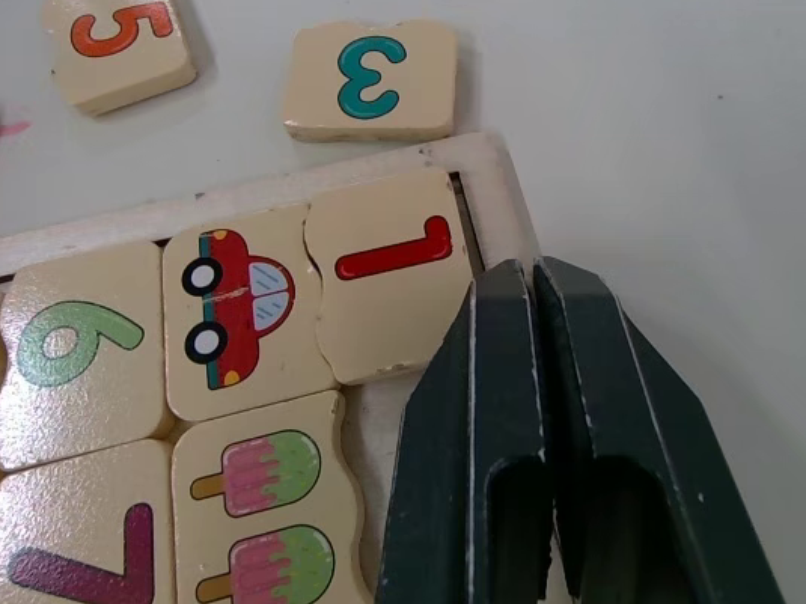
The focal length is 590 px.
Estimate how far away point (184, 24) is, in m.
0.132
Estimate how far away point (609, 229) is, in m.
0.108
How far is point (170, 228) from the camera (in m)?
0.109
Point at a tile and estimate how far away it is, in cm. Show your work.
Position in the image: (365, 83)
Edge pixels: (288, 81), (453, 79)
Size in the image = √((453 - 288)² + (81 - 79)²) = 165 px
Physical size ≈ 3.5 cm
Distance = focal length · physical size / size in the image = 590 · 3.5 / 165 = 12.5 cm
